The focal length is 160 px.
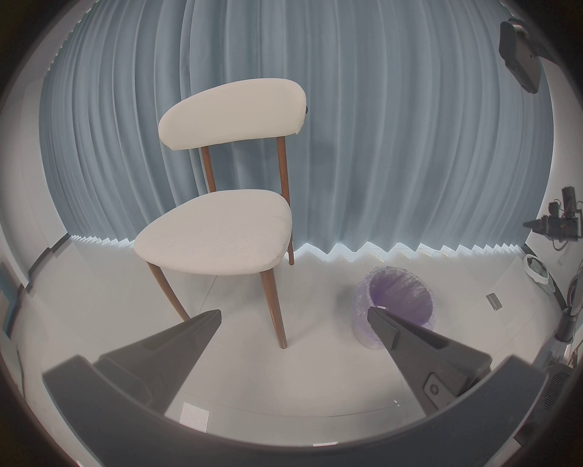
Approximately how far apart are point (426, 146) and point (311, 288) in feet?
2.84

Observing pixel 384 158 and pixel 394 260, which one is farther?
pixel 394 260

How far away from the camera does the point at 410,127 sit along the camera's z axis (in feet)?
1.63

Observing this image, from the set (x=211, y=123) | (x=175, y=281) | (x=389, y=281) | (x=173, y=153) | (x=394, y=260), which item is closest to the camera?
(x=211, y=123)

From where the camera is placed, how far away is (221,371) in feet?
1.31

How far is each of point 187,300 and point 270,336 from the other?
431 millimetres

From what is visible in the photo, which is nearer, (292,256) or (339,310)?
(339,310)

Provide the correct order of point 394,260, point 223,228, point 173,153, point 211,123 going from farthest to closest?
point 394,260 → point 173,153 → point 211,123 → point 223,228

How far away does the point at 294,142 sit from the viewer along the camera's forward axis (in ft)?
1.89

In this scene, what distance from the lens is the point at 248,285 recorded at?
71.3 cm

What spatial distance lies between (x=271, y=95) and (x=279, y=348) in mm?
779

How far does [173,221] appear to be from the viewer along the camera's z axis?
1.155 feet

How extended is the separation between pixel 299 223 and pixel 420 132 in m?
0.72

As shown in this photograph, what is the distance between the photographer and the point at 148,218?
791mm

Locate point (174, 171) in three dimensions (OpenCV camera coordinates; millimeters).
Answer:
(-576, -311, 632)

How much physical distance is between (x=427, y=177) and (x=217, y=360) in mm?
1227

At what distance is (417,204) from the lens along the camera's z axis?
717mm

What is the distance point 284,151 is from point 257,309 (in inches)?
24.22

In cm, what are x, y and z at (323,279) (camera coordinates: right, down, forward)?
(15.2, 22.0, 73.4)

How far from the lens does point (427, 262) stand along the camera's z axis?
0.79 meters

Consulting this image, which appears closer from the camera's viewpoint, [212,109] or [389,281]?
[212,109]

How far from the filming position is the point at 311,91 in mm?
479

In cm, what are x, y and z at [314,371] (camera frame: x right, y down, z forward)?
(7.5, 45.2, 41.2)
